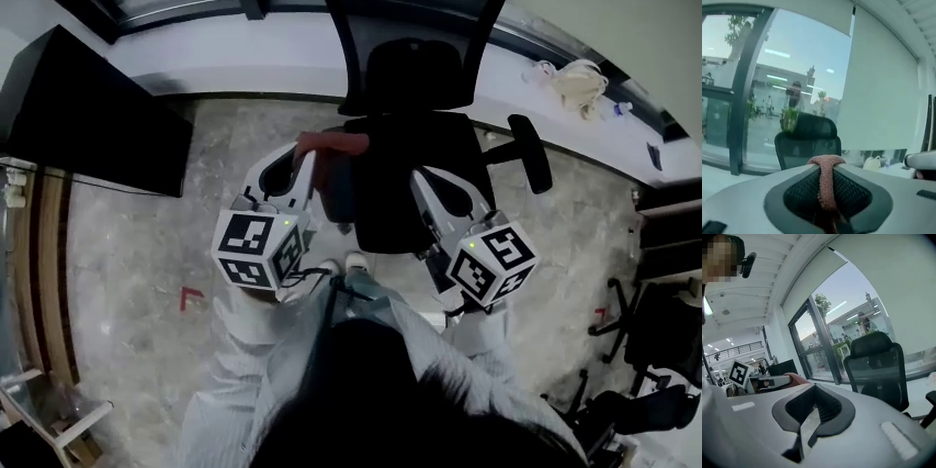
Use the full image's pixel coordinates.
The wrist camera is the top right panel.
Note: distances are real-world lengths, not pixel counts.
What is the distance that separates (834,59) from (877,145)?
3.767 feet

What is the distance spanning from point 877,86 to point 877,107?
0.247 metres

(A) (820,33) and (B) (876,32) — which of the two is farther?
(B) (876,32)

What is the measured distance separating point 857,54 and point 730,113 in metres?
1.303

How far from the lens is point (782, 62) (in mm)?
801

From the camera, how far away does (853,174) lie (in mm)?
77

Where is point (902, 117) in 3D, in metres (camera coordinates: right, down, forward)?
(1.313, 0.006, 1.305)

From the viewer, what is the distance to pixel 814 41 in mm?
825

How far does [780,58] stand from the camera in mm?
790

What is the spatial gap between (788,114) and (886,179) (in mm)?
894

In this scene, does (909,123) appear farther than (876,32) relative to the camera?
Yes

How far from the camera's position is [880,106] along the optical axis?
109.7 centimetres

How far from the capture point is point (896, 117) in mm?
1242

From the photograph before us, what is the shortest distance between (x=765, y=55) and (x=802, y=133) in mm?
744

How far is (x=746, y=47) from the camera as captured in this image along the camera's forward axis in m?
0.639

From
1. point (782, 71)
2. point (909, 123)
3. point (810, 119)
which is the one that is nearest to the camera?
point (810, 119)

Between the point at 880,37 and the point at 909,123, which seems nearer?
the point at 880,37

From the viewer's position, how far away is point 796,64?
83.6cm

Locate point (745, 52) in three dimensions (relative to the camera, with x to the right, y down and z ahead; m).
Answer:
(-0.605, -0.522, 0.645)

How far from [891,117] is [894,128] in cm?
18.8

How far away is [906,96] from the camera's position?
130.2cm

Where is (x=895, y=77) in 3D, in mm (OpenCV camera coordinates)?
(1078, -560, 1159)

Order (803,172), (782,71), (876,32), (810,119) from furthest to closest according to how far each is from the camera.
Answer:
(876,32) → (782,71) → (810,119) → (803,172)
